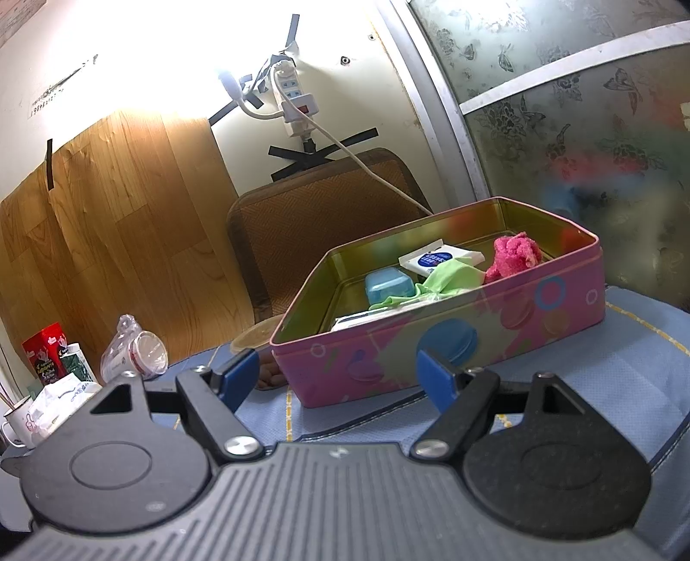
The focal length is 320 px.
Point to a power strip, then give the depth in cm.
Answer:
(298, 99), 50.0 cm

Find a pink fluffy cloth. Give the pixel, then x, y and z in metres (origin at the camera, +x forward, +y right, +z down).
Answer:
(513, 255), at (0.290, 0.182, -0.017)

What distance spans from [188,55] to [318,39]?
0.278m

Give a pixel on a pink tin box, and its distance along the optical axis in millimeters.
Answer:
[475,337], 211 millimeters

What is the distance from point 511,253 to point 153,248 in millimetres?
604

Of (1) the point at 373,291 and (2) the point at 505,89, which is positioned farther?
(2) the point at 505,89

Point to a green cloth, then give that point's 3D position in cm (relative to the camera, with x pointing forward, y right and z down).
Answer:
[449,278], at (33.0, 12.2, 0.7)

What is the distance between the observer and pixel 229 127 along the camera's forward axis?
543mm

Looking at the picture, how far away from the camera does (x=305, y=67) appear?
0.551 meters

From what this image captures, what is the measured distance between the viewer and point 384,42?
0.556 m

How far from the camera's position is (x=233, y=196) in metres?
0.568

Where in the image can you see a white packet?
(440, 259)

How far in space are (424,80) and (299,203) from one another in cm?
37.3

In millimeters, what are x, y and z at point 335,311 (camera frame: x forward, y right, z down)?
(441, -2, 55)

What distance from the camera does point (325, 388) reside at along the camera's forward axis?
248 millimetres

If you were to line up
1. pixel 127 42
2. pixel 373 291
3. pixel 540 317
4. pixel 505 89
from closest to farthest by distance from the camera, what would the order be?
pixel 540 317
pixel 373 291
pixel 505 89
pixel 127 42

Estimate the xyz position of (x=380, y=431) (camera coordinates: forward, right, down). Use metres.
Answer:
(0.203, 0.031, 0.113)

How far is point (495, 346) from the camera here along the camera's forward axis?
0.692ft

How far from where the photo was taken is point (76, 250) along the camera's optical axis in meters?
0.512

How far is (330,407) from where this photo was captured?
252 millimetres

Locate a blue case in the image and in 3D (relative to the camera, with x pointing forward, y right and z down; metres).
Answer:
(388, 285), at (0.325, 0.054, 0.014)

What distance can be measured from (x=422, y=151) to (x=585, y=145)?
370 millimetres

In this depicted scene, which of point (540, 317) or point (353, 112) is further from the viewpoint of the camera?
point (353, 112)
